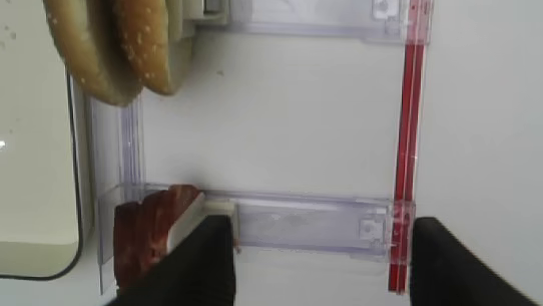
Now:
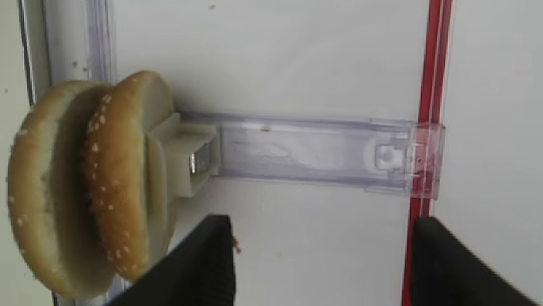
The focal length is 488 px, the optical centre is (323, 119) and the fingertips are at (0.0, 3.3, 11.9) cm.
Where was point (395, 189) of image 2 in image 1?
[390, 37]
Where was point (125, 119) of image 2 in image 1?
out of view
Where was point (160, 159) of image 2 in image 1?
out of view
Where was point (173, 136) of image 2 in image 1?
out of view
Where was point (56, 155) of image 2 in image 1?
out of view
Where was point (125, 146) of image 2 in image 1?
out of view
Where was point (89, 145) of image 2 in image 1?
out of view
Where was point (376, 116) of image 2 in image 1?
out of view
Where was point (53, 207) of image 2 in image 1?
out of view
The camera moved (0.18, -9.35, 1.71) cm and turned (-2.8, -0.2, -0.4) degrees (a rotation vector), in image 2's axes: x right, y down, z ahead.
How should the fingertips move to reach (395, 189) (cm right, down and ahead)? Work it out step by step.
Same point in image 1: (390, 37)
Lens distortion: small
Corrected for the turn = (390, 37) rotated by (2.8, 0.2, 0.4) degrees = (393, 13)
Shift in y = 13 - 189 = -176 px
Pixels from centre = 13 - 119 = -106 px
Depth = (focal length * move down - pixels from centre * move ahead) / shift = (488 * (-9.35) - (-106) * 1.71) / (-176) = (-4562.8 - (-181.26)) / (-176) = -4381.54 / (-176) = 24.9 cm
Right of the camera = (x - centre x) * depth / focal length = (395 - 323) * 24.9 / 488 = 3.7 cm
Down from the camera = (y - centre y) * depth / focal length = (189 - 119) * 24.9 / 488 = 3.6 cm
Offset = (right, down, depth) - fingertips = (3.7, 3.6, 24.9) - (0.0, 3.3, 11.9) = (3.7, 0.3, 13.0) cm
Is that point where the fingertips would close? no
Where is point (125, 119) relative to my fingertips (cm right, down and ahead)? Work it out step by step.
Same point in image 1: out of view, so can't triangulate
Depth by eye ~ 17.3 cm
Right of the camera = (x - centre x) * depth / focal length = (125 - 323) * 17.3 / 488 = -7.0 cm
Down from the camera = (y - centre y) * depth / focal length = (119 - 119) * 17.3 / 488 = 0.0 cm
Offset = (right, down, depth) - fingertips = (-7.0, 0.0, 17.3) - (0.0, 3.3, 11.9) = (-7.0, -3.3, 5.4) cm
Is that point where the fingertips would close? no
